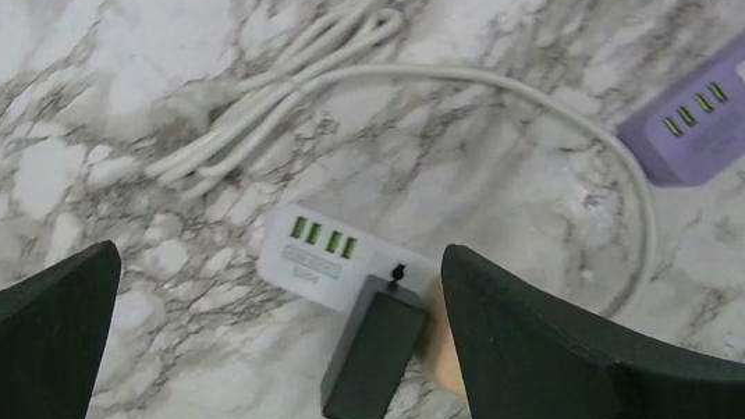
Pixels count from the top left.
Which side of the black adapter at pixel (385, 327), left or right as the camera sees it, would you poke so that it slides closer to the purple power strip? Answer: left
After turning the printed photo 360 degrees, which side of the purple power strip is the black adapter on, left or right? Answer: left
